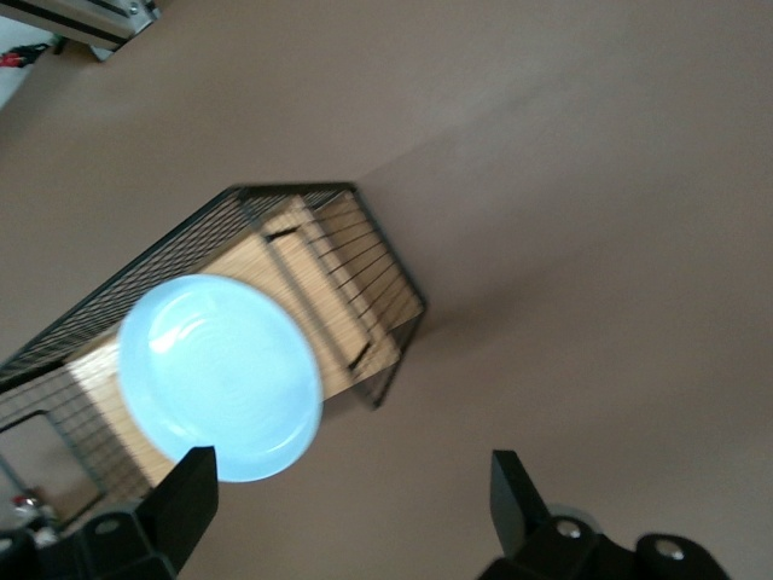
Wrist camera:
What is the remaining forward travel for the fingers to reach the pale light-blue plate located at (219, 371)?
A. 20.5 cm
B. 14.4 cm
A
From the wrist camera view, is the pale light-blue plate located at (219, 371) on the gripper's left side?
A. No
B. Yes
B
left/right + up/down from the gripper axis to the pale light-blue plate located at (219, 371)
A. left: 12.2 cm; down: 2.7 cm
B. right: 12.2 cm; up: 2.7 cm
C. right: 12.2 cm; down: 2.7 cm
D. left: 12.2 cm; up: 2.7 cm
A
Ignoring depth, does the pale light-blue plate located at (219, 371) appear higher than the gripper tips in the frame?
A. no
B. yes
B
